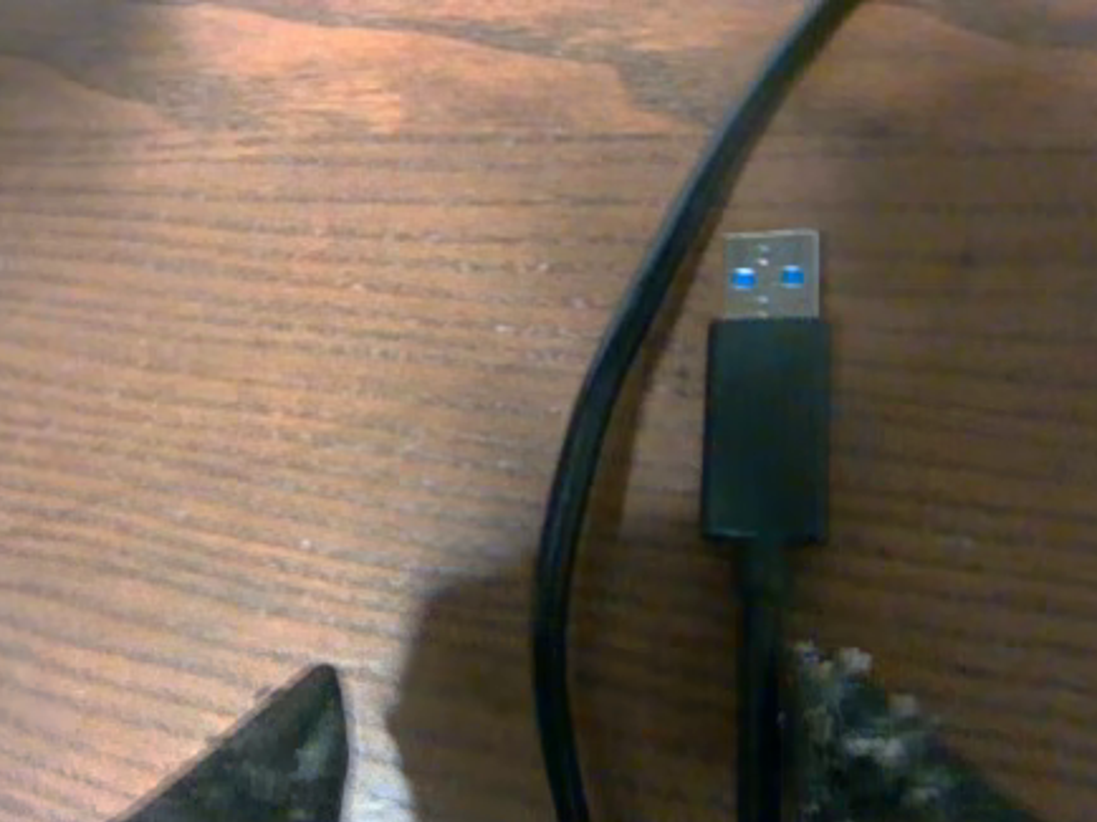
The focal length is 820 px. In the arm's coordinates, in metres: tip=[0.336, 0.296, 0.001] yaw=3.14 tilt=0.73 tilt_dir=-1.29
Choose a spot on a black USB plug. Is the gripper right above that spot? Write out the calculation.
Black USB plug: at (767, 446)
Where the gripper would land: (567, 747)
Gap right in the image ≈ 0.026 m
Gap up in the image ≈ 0.036 m
Image right, in the arm's axes = (cos(yaw), sin(yaw)) = (cos(3.14), sin(3.14)) = (-1.000, 0.002)
Image up, in the arm's axes = (-sin(yaw), cos(yaw)) = (-0.002, -1.000)
Move = gap right · image right + gap up · image up = 0.026 · (-1.000, 0.002) + 0.036 · (-0.002, -1.000) = (-0.026, -0.036) m
New position = tip + move = (0.336, 0.296) + (-0.026, -0.036) = (0.310, 0.260) m
Distance to move = √((-0.026)² + (-0.036)²) = 0.044 m
Lined up (within 0.02 m)? 0.044 ≥ 0.02, so no
